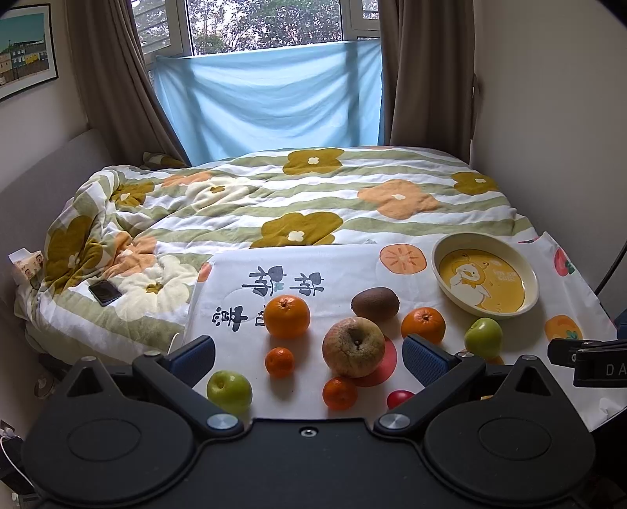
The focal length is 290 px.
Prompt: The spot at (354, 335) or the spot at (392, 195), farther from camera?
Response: The spot at (392, 195)

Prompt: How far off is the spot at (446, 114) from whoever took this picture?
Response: 1.340 m

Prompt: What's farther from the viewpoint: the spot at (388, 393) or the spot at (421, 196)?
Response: The spot at (421, 196)

